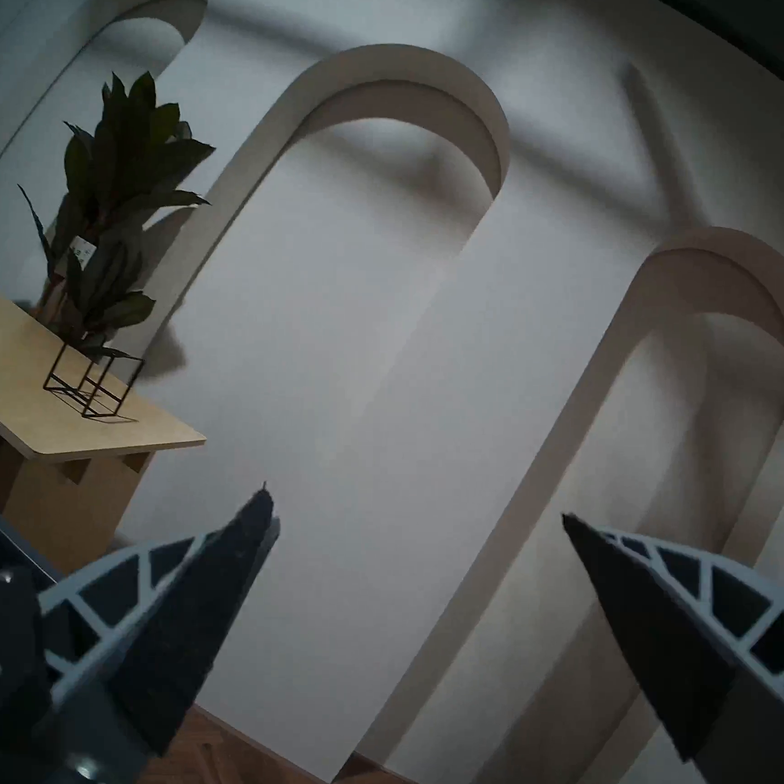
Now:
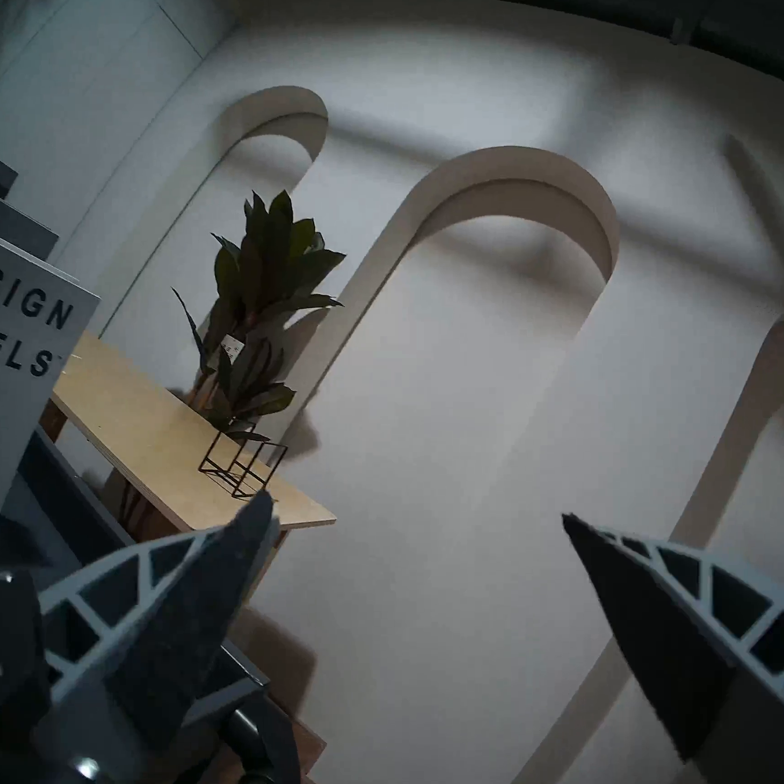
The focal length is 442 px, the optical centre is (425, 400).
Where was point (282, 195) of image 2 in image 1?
[145, 77]
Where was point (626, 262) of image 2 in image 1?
[514, 181]
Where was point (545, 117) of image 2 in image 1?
[444, 20]
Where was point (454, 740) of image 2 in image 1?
[337, 651]
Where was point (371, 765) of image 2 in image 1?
[257, 684]
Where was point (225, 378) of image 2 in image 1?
[75, 286]
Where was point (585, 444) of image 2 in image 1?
[464, 362]
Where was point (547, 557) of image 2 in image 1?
[424, 470]
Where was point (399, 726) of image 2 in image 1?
[283, 643]
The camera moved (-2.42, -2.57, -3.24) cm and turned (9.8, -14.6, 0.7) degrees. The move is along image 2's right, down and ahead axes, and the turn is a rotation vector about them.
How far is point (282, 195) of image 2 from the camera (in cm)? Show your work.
Match in image 1: (145, 77)
Lens distortion: too large to triangulate
Depth ≈ 134.2 cm
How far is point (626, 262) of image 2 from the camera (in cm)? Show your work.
Match in image 1: (514, 181)
Lens distortion: small
Without the rotation = (514, 181) rotated by (-9.8, 14.6, -0.7) degrees = (627, 253)
Shift in y = 253 - 262 = -9 px, too small to triangulate
Depth ≈ 135.2 cm
